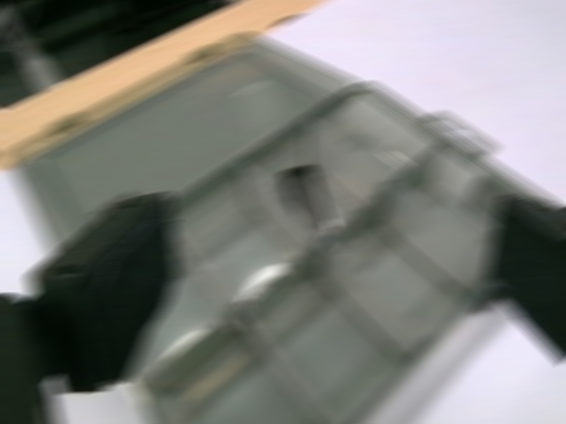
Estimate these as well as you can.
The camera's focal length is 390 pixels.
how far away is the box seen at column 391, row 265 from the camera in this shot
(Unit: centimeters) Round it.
21cm
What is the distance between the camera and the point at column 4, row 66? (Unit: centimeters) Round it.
148cm
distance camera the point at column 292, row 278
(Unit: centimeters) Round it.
18cm
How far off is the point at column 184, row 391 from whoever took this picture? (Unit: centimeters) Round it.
18cm
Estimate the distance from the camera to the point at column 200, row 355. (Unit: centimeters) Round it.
17cm
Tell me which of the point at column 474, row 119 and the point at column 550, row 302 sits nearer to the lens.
The point at column 550, row 302
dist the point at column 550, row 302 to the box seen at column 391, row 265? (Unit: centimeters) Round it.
13cm
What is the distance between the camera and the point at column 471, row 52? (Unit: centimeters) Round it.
31cm
